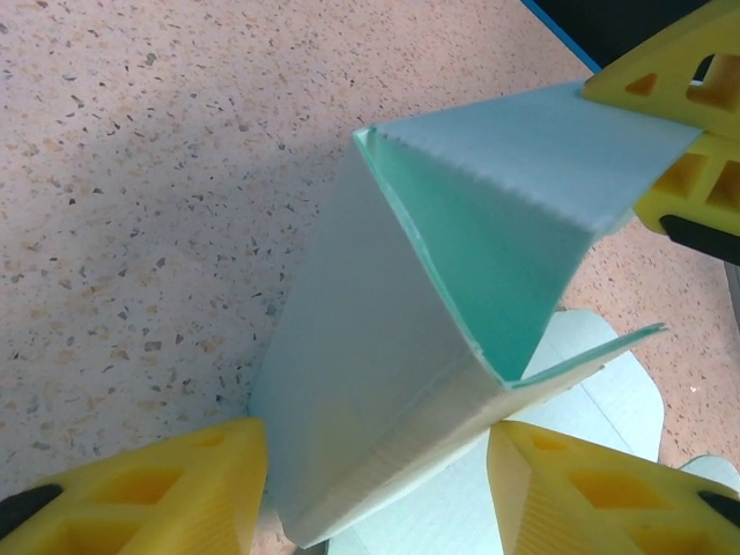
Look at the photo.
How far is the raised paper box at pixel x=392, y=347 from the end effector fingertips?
32 mm.
